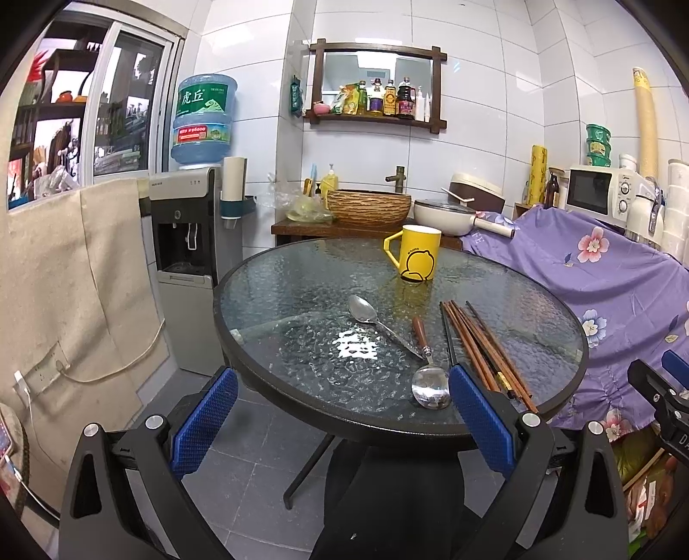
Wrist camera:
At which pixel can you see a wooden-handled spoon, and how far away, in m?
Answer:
column 426, row 370, 0.265 metres
